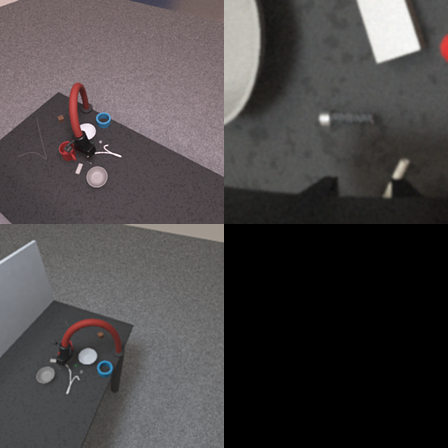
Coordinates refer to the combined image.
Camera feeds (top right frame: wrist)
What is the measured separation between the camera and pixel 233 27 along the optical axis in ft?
0.646

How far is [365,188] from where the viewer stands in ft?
0.601

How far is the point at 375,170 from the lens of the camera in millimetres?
177

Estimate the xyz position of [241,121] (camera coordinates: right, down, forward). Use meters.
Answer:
(-0.066, 0.007, 0.218)

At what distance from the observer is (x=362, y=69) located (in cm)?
16.6

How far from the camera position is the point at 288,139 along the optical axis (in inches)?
7.92

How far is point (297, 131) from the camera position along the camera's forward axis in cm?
19.6

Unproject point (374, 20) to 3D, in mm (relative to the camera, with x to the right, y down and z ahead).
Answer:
(17, -42, 142)

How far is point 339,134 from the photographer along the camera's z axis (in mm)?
182

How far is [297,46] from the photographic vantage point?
0.595 ft

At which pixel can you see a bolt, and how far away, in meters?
(345, 117), 0.169 meters
